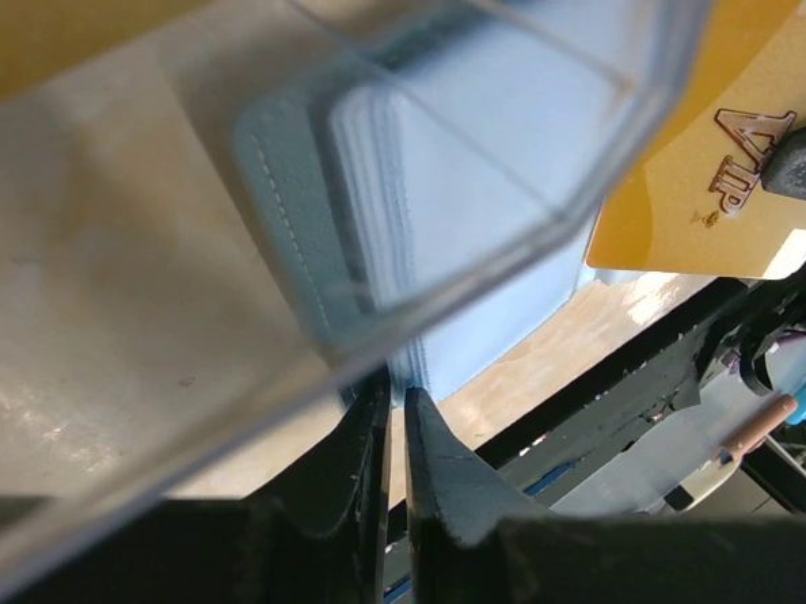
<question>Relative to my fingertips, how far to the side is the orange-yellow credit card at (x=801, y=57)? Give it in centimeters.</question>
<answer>7.8 cm to the right.</answer>
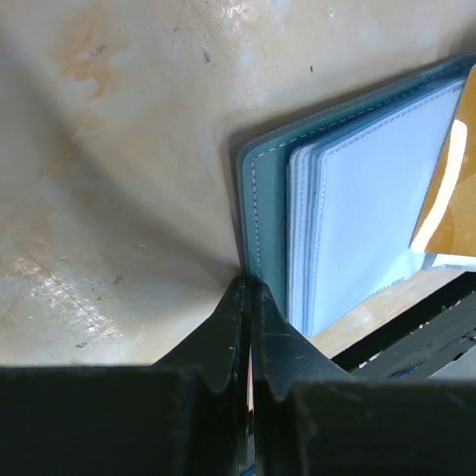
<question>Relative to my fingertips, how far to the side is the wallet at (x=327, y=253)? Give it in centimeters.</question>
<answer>2.5 cm to the right.</answer>
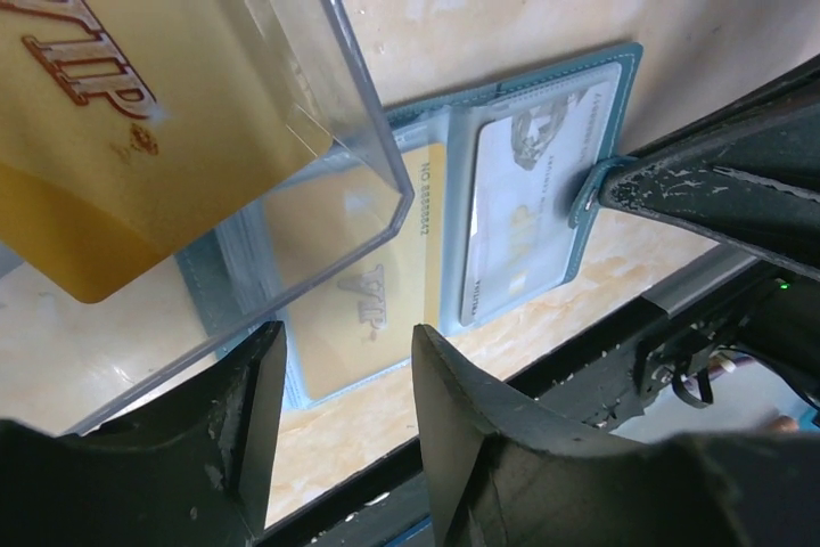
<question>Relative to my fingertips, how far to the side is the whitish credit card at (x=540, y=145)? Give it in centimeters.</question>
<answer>6.3 cm to the right.</answer>
